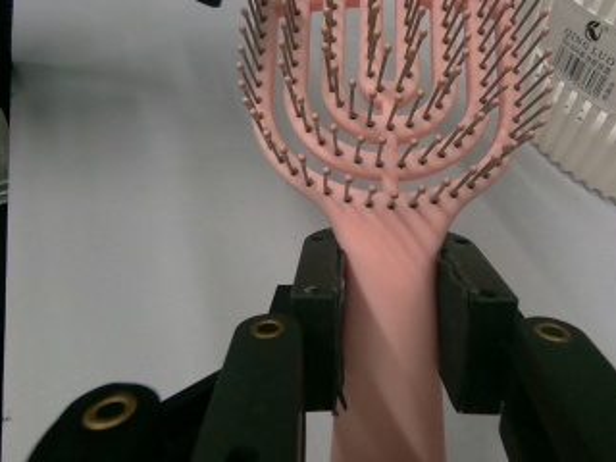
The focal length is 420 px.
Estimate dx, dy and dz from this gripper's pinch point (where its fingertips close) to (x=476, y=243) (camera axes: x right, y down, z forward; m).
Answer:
(0.057, -0.001, 0.071)

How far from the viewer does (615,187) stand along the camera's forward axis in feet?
0.59

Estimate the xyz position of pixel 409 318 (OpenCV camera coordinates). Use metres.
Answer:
(0.020, 0.018, 0.083)

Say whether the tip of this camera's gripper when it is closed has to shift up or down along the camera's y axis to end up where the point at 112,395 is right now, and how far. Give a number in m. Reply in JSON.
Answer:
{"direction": "down", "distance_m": 0.017}

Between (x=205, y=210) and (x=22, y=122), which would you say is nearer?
(x=205, y=210)

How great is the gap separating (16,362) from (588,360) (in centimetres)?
19.5

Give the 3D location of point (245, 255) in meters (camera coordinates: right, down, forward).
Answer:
(-0.027, 0.011, 0.191)

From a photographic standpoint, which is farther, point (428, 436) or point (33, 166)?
point (33, 166)

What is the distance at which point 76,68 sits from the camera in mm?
287

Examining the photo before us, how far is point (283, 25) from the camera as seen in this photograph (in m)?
0.08

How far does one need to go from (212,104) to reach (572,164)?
0.652 ft

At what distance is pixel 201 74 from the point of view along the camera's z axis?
0.27m

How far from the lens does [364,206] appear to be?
0.262 feet

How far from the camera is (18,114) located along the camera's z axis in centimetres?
26.3

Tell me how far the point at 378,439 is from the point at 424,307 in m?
0.03

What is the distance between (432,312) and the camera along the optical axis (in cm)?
8.5

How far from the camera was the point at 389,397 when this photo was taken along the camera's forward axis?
0.08m

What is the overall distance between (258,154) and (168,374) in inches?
4.60

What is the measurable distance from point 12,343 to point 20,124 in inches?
5.64

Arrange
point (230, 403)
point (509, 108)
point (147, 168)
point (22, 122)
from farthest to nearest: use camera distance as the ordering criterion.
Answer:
point (22, 122)
point (147, 168)
point (509, 108)
point (230, 403)

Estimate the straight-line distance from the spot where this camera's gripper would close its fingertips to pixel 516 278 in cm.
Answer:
9.3

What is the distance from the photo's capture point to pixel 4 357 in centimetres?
17.5

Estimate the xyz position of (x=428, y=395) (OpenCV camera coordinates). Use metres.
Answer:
(0.024, 0.032, 0.081)

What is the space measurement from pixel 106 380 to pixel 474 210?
6.72 inches

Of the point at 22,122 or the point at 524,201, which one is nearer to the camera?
the point at 524,201

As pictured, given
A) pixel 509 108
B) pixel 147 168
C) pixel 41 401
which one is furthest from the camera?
pixel 147 168

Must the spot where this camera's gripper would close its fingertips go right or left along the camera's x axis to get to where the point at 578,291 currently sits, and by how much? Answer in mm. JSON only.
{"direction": "right", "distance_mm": 94}
